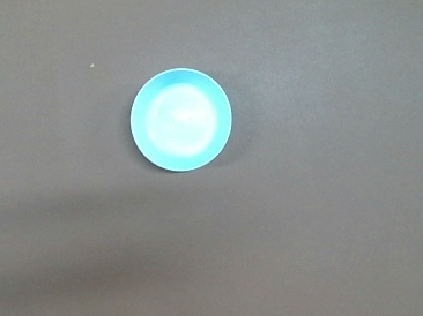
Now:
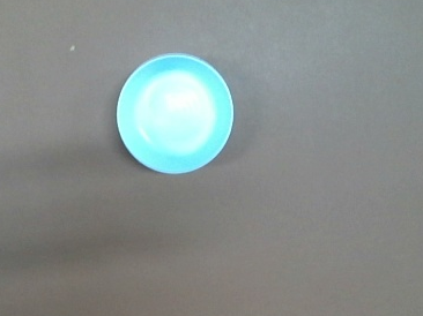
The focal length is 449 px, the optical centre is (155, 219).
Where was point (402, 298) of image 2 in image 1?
[390, 288]
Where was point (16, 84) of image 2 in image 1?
[43, 95]
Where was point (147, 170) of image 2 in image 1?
[156, 167]
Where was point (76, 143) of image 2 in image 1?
[94, 146]
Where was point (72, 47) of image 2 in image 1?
[91, 65]
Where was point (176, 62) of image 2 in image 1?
[181, 76]
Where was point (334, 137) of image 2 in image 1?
[322, 141]
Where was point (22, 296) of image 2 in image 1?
[42, 286]
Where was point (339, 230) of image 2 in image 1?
[329, 224]
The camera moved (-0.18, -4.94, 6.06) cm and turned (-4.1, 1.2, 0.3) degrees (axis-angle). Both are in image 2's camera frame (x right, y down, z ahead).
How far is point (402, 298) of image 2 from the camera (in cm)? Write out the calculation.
In image 1: (390, 288)
Lens distortion: small
Without the rotation = (390, 288) rotated by (4.1, -1.2, -0.3) degrees = (377, 254)
Parallax in y = 254 − 298 = -44 px
Pixels from centre = 254 − 219 = 35 px
Depth = (focal length × move down − pixels from centre × move ahead) ÷ parallax = (449 × (-4.94) − 35 × 6.06) ÷ (-44) = (-2218.06 − 212.1) ÷ (-44) = -2430.16 ÷ (-44) = 55.2 cm
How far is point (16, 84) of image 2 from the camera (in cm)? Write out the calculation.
In image 1: (43, 95)
Lens distortion: small
Without the rotation = (43, 95) rotated by (4.1, -1.2, -0.3) degrees = (30, 59)
Parallax in y = 59 − 84 = -25 px
Pixels from centre = 59 − 219 = -160 px
Depth = (focal length × move down − pixels from centre × move ahead) ÷ parallax = (449 × (-4.94) − (-160) × 6.06) ÷ (-25) = (-2218.06 − (-969.6)) ÷ (-25) = -1248.46 ÷ (-25) = 49.9 cm
